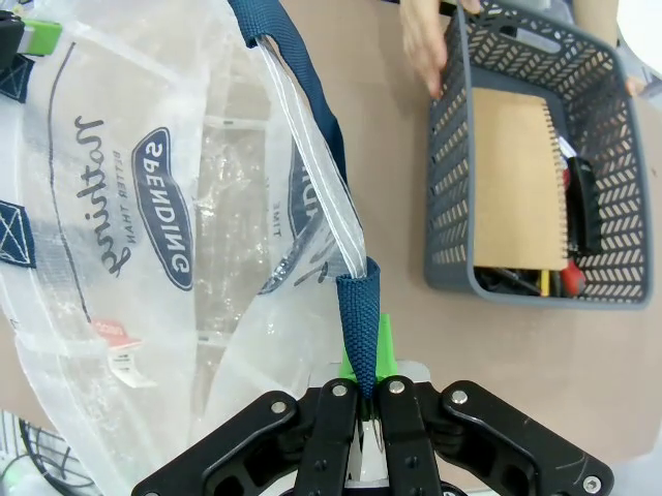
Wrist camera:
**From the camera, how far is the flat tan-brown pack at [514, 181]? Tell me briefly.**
Along the camera's viewing axis, the flat tan-brown pack at [514, 181] is 338 millimeters out.

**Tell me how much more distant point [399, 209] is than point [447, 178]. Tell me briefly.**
With point [447, 178] set to zero depth, point [399, 209] sits at 81 millimeters.

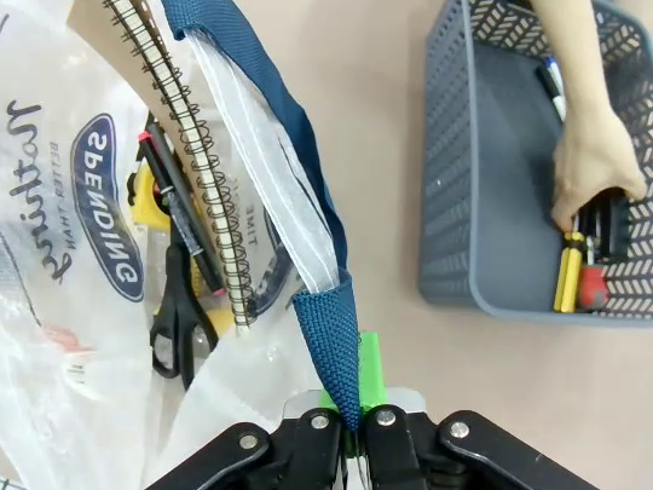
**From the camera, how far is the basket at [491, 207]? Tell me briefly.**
Along the camera's viewing axis, the basket at [491, 207] is 384 millimeters out.

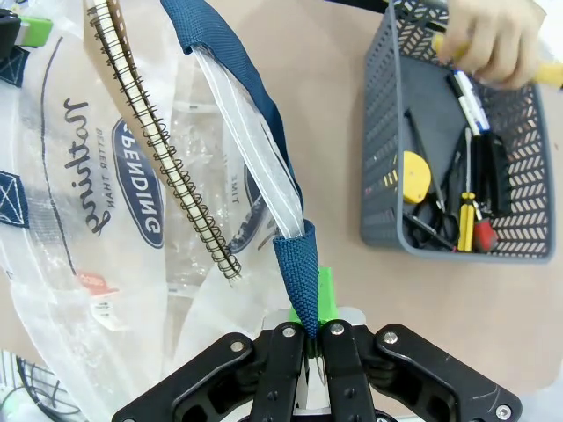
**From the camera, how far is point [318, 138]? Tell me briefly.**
Along the camera's viewing axis, point [318, 138] is 377 millimeters out.

